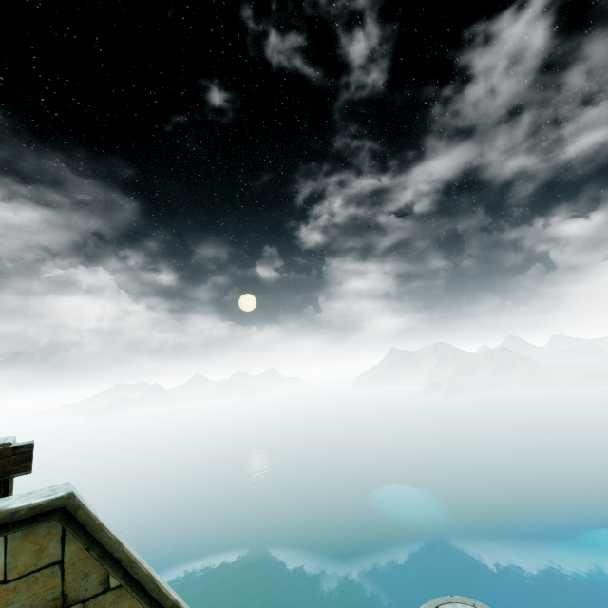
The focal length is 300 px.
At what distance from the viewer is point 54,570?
174 inches

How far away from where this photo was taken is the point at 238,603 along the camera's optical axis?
62.4 m

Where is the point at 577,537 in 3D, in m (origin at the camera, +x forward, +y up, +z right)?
(62.97, -48.31, 56.57)

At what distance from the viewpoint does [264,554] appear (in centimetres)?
7675

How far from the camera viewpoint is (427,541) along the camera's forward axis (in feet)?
233

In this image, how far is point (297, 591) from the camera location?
6303 centimetres

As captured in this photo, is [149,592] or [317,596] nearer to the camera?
[149,592]

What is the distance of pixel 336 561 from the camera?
71.6 meters

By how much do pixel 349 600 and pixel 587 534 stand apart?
50606mm

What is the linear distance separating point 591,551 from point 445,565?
88.1 feet

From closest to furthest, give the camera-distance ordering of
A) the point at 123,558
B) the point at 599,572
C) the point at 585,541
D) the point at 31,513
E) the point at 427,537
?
the point at 31,513
the point at 123,558
the point at 599,572
the point at 585,541
the point at 427,537

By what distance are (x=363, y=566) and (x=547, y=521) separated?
1859 inches

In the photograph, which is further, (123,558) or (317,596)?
(317,596)

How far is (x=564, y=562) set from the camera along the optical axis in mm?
56406

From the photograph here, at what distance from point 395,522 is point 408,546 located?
636 cm

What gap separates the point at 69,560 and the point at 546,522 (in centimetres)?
10622

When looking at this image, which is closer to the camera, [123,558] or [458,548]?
[123,558]

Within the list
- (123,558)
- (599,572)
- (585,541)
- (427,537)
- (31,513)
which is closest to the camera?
(31,513)

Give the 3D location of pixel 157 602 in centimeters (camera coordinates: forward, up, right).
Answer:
(504, -495, -243)

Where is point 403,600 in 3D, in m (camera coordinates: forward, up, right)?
(58.25, -56.88, 19.02)

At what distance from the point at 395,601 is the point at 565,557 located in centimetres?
3322

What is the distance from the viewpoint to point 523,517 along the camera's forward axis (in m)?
79.2

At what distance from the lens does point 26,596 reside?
4.18m
